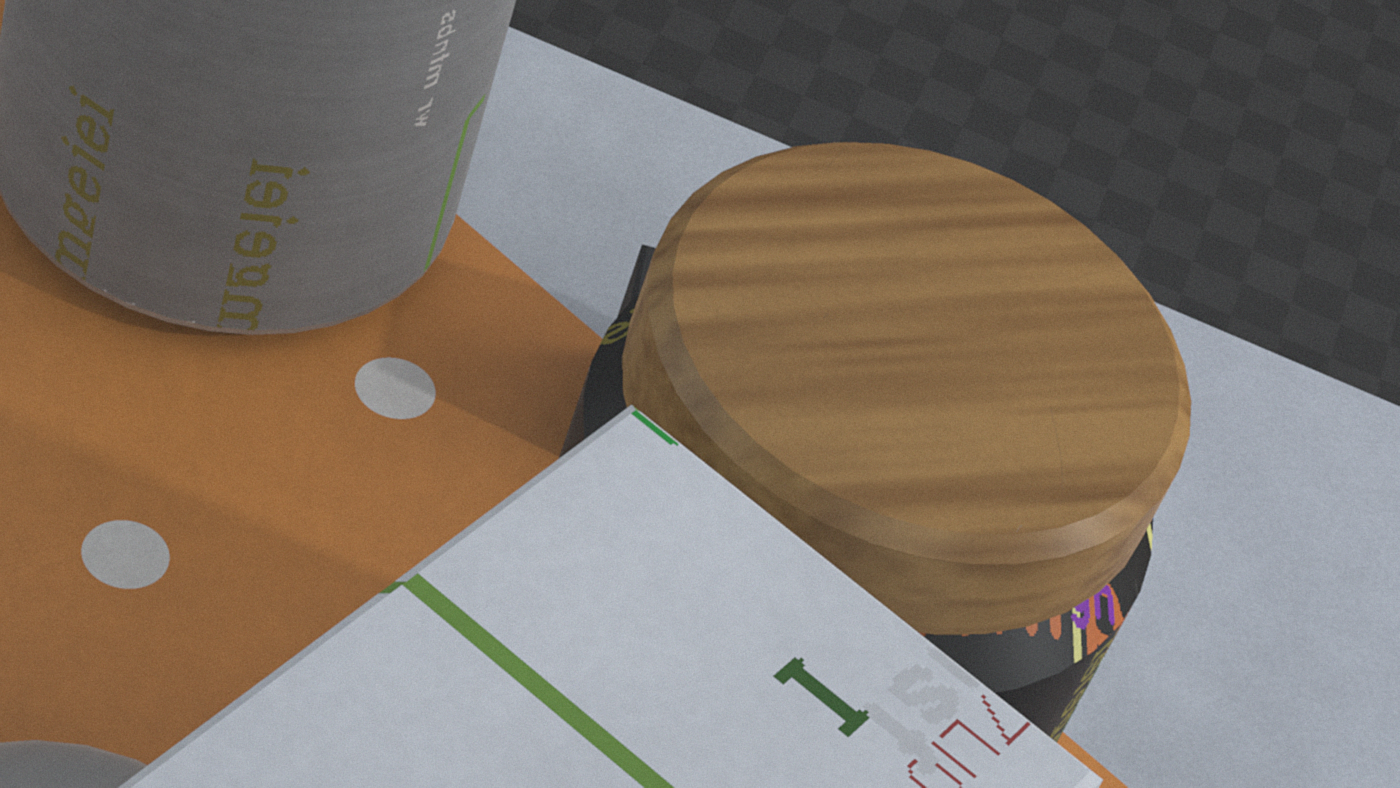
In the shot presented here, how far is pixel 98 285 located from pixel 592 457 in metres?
0.247

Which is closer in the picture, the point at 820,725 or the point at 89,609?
the point at 820,725

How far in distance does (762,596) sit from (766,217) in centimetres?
13.4

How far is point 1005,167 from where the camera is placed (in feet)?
4.953

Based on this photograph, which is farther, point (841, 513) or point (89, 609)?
point (89, 609)

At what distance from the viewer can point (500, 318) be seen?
46.8 cm

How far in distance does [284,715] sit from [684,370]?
13.3 cm

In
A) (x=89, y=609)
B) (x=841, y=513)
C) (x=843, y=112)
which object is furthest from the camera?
(x=843, y=112)

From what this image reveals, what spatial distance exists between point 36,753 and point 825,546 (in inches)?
3.38

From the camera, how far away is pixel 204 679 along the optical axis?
414 mm

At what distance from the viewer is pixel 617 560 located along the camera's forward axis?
205mm

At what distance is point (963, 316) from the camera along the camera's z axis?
0.335 meters

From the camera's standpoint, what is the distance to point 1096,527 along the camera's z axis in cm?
32.1

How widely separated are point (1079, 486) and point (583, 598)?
0.420 ft

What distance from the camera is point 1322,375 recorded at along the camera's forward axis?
0.504m

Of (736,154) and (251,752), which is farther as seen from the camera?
(736,154)

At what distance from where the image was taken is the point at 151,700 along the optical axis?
0.410 metres

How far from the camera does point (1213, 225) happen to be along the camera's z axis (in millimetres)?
1519

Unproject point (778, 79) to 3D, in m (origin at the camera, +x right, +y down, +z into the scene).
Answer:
(0.036, -0.143, 1.511)

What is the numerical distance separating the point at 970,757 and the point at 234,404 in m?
0.257

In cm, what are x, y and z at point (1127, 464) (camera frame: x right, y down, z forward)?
(4.2, 0.7, 32.6)

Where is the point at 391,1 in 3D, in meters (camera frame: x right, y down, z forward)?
(-0.038, -0.048, 0.409)

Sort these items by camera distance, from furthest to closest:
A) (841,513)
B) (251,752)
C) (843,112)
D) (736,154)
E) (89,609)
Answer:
1. (843,112)
2. (736,154)
3. (89,609)
4. (841,513)
5. (251,752)
